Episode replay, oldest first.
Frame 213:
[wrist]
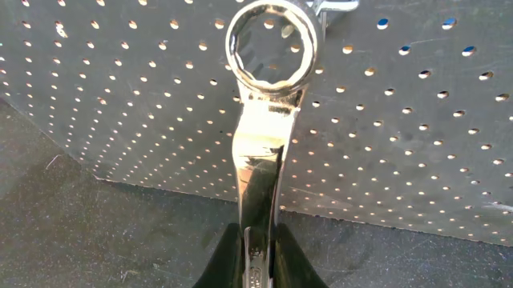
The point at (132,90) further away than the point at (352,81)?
Yes
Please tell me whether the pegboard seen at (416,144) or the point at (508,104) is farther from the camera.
pegboard seen at (416,144)
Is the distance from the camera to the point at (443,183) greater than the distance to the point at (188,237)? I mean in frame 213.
No
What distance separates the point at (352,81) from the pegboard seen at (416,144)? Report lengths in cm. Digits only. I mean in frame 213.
6.9
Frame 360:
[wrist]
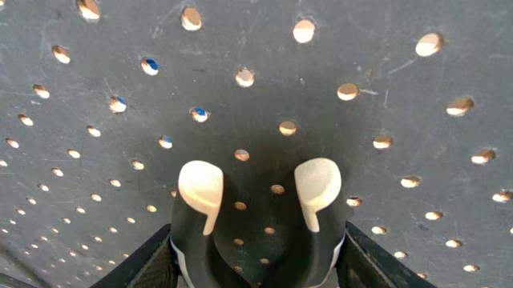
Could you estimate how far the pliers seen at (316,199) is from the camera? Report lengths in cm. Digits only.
7.0
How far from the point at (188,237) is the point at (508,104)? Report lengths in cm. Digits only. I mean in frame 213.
29.3
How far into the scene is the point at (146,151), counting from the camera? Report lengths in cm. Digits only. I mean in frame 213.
26.4
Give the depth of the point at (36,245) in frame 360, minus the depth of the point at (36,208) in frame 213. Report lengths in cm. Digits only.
-17.8
